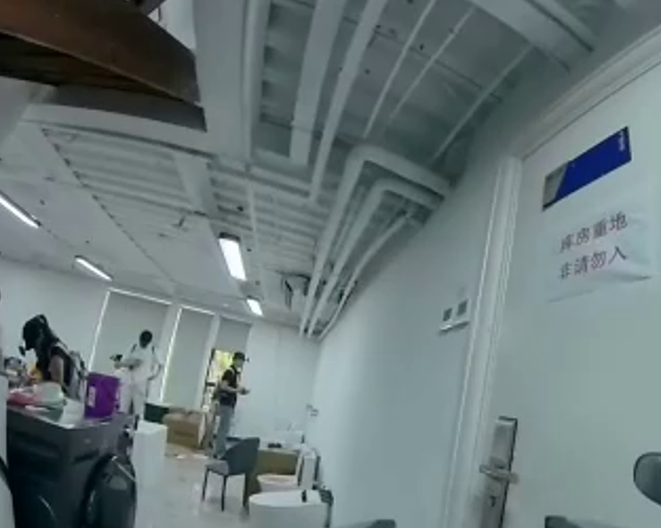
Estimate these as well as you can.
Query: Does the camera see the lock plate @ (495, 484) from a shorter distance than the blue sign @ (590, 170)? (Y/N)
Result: Y
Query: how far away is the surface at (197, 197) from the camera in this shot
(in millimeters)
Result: ~2946 mm
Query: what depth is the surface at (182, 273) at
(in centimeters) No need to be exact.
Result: ~442 cm
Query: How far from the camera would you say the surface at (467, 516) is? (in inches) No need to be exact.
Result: ~23 in
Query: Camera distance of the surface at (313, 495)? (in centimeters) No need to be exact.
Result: ~230 cm
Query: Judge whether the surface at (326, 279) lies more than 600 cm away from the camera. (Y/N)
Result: N
